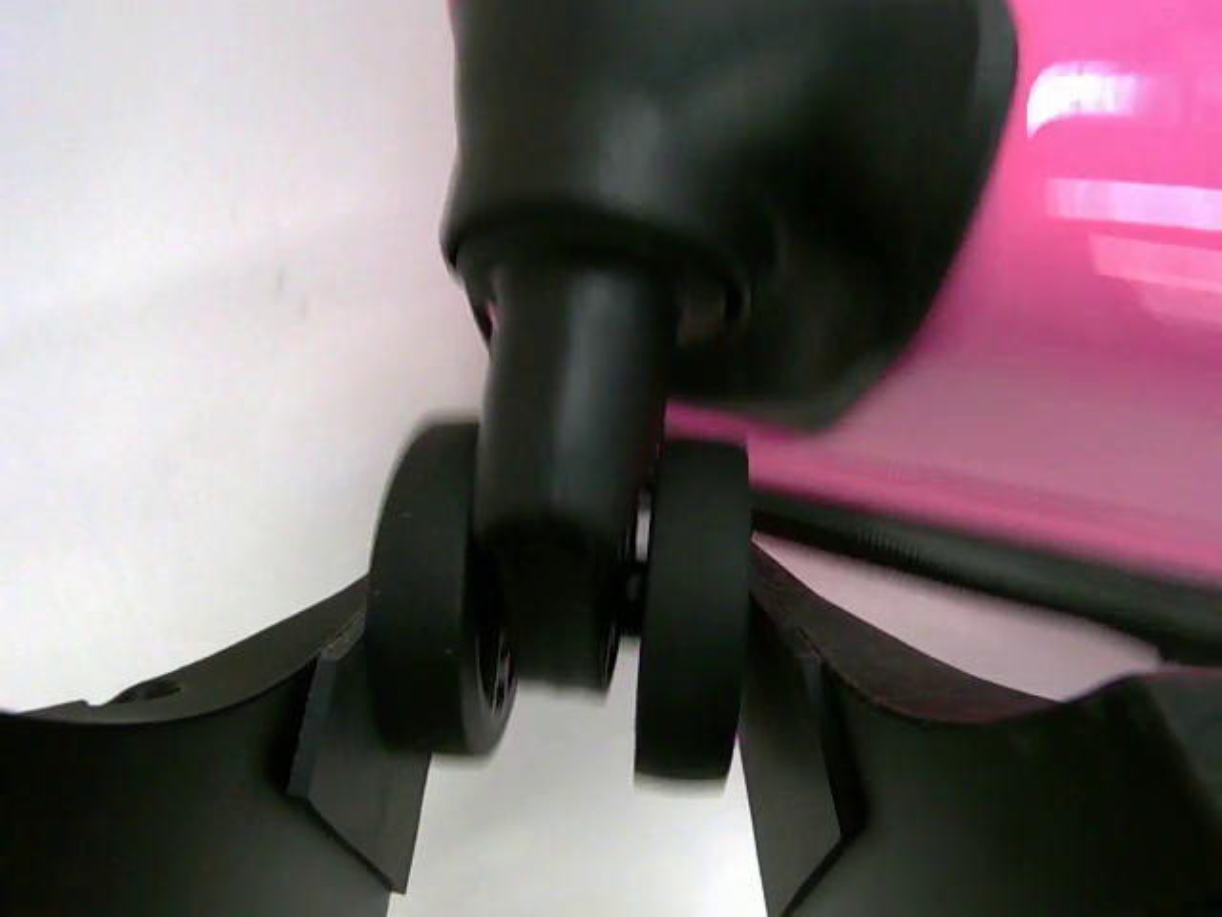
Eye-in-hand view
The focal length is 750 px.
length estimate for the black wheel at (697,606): 0.045 meters
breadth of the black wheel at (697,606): 0.013 meters
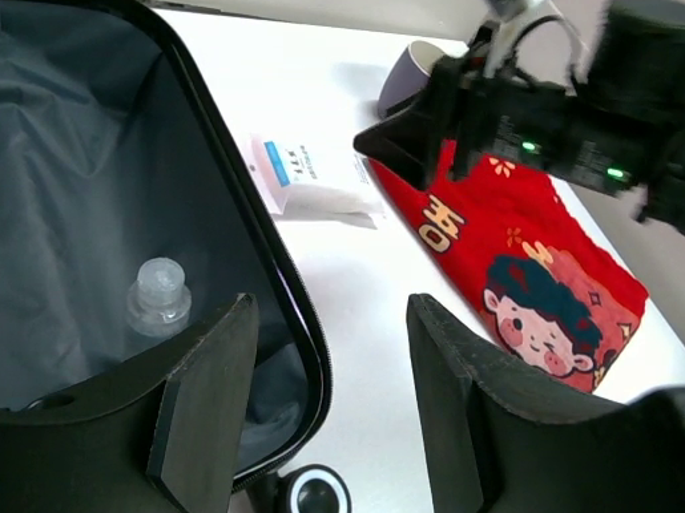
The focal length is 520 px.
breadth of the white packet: 0.082 meters
